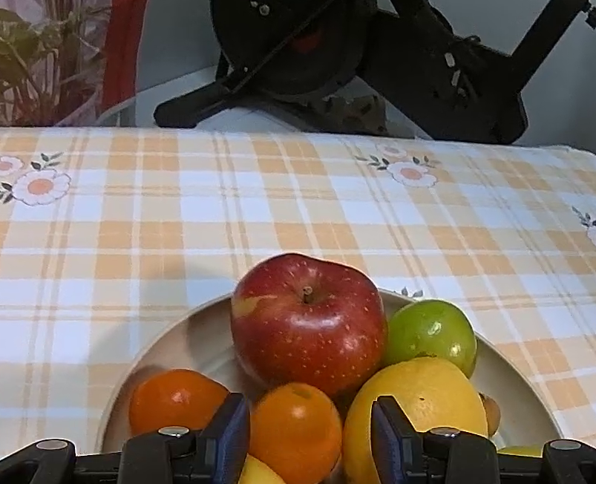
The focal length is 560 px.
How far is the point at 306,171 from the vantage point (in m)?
0.391

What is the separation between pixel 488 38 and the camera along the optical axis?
4.143 feet

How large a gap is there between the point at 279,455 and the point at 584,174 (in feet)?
1.483

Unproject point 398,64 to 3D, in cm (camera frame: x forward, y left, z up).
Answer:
(118.8, -22.4, 40.1)

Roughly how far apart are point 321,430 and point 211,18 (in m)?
1.411

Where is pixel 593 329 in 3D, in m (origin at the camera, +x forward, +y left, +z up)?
(0.317, -0.190, -0.054)

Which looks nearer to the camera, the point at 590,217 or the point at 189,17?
the point at 590,217

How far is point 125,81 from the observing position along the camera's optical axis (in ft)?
3.160

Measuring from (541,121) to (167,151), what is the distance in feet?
3.840

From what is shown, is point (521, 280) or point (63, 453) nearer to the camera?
point (63, 453)

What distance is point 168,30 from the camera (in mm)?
1420

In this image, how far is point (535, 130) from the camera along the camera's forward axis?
4.277ft

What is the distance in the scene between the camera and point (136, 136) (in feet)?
1.283

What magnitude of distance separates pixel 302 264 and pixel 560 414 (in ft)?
0.537

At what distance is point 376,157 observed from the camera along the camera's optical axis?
0.428 metres

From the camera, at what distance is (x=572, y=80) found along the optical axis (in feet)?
3.899

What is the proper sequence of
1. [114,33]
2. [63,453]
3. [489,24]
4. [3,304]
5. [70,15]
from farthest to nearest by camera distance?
[489,24] > [114,33] > [70,15] > [3,304] > [63,453]

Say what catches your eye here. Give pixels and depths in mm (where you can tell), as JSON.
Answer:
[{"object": "lemon", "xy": [421, 421]}, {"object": "red apple", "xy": [308, 321], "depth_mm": 203}]
